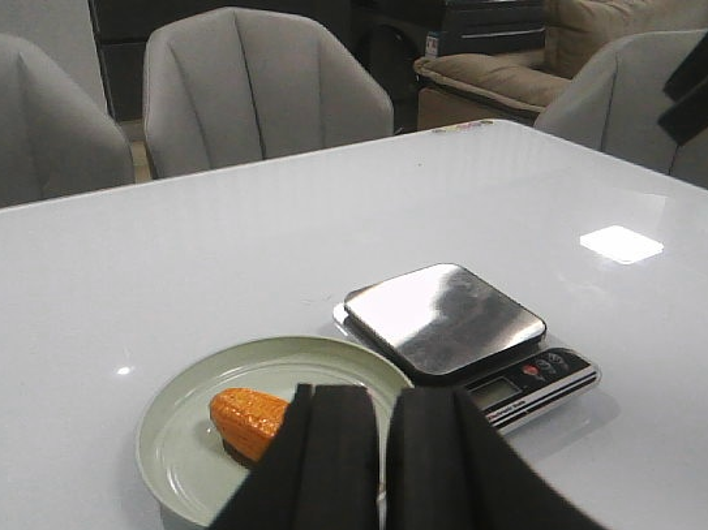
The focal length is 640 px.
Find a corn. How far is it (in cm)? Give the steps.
Location: (247, 414)
Edge pixels: (232, 455), (254, 390)
Size in the image = √((254 − 232)² + (455 − 390)²) = 69 px
Real size ≈ 4.8 cm
Depth = focal length × real size ÷ size in the image = 640 × 4.8 ÷ 69 = 44.5 cm
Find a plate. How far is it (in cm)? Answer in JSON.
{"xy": [181, 451], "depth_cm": 44.2}
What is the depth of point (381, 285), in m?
0.59
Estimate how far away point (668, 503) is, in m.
0.43
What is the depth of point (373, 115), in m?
1.25
